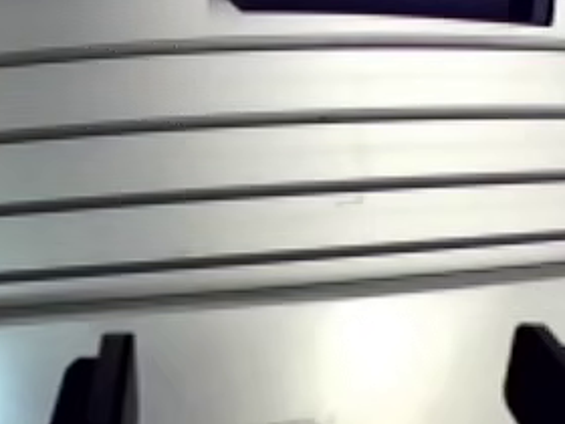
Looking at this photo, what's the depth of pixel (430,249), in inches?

22.3 inches

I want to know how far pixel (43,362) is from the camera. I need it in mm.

524 millimeters

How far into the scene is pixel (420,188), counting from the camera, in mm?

543 millimeters

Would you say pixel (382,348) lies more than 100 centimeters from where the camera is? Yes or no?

No

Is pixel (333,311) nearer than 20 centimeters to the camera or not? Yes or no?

No

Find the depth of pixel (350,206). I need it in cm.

53.7 centimeters

